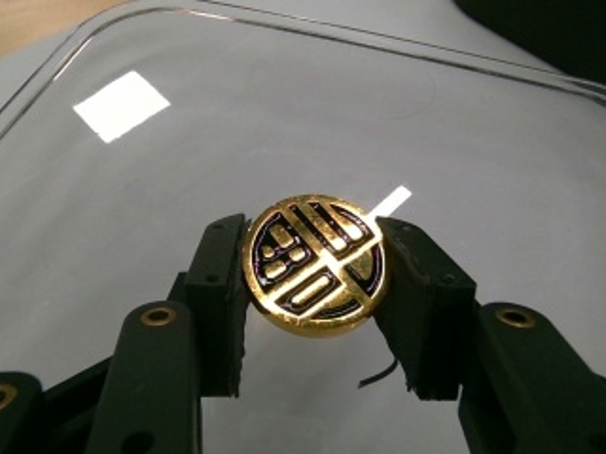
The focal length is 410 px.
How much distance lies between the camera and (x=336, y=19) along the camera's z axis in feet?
1.006

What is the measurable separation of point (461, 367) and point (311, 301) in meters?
0.031

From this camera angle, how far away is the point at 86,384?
64mm

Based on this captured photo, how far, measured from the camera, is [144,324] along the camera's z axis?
67mm

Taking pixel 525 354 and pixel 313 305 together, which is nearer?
pixel 525 354

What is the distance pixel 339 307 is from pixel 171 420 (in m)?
0.046

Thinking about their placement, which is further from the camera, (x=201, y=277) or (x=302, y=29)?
(x=302, y=29)

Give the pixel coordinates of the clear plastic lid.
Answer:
(480, 122)

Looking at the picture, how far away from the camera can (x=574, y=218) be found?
237 millimetres

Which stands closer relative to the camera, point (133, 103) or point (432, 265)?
point (432, 265)

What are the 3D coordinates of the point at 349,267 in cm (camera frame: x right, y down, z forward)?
(1.0, 0.9, 9.3)

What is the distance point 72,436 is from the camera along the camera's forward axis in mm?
60

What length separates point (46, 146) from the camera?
0.233 metres

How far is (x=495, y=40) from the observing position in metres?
0.310

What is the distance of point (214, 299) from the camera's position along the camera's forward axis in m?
0.074

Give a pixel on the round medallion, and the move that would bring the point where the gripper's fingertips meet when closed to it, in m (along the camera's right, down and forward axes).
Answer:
(315, 265), offset (0.001, 0.001, -0.021)

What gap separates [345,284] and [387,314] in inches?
0.48

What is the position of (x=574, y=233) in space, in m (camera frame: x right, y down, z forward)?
(0.147, 0.004, 0.232)

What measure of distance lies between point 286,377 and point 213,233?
0.107 meters
